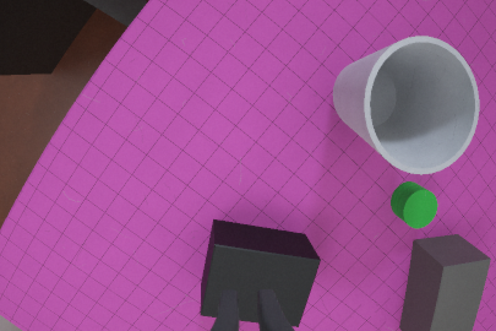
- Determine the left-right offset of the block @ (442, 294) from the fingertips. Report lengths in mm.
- Right: 148 mm
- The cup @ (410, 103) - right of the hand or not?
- Yes
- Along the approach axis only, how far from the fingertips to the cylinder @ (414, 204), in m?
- 0.104 m
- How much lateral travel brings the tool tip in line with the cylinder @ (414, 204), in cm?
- Right: 12.5 cm
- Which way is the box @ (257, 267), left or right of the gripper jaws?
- Right
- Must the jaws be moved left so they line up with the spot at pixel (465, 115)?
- No
